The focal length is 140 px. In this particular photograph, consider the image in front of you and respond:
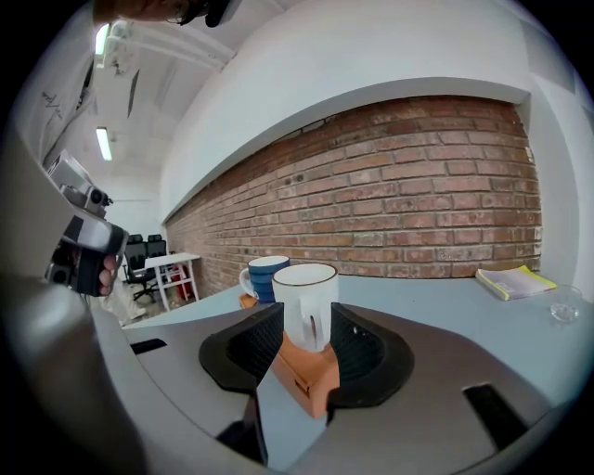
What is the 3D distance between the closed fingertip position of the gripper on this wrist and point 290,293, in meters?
0.024

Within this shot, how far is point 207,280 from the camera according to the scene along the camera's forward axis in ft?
4.497

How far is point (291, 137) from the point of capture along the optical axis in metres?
0.619

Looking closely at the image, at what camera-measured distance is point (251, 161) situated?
2.564 ft

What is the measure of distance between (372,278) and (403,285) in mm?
117

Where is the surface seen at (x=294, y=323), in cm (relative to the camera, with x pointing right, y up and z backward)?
(-0.9, -9.2, -13.5)

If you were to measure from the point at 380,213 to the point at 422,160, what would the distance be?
0.245 metres

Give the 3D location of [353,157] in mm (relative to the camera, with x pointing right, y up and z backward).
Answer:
(194, 310, -488)

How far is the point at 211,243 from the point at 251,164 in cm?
85.3

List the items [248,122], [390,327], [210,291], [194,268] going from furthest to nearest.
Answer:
[194,268] → [210,291] → [248,122] → [390,327]

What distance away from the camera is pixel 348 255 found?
542 mm

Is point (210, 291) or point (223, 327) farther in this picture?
point (210, 291)

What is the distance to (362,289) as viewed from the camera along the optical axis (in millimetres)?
421

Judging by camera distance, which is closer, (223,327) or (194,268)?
(223,327)

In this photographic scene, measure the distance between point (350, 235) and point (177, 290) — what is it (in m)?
2.611

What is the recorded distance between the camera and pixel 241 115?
1.987 ft

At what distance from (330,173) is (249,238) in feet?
2.020

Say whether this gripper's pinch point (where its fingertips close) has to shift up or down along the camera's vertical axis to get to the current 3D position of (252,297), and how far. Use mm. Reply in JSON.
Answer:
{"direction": "down", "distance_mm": 76}

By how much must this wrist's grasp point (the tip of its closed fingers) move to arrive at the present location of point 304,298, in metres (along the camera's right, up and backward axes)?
(0.009, -0.004, -0.019)

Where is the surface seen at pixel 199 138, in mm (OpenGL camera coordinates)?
(-937, 887, -943)

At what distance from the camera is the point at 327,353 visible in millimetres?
128

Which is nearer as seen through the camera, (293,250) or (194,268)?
(293,250)

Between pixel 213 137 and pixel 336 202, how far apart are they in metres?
0.984

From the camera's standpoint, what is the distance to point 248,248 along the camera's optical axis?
87.4cm

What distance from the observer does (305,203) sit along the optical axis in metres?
0.620

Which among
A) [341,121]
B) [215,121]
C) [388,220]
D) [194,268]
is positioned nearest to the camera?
[388,220]

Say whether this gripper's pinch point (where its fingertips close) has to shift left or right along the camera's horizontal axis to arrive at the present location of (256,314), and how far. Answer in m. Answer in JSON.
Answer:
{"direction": "left", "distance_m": 0.023}
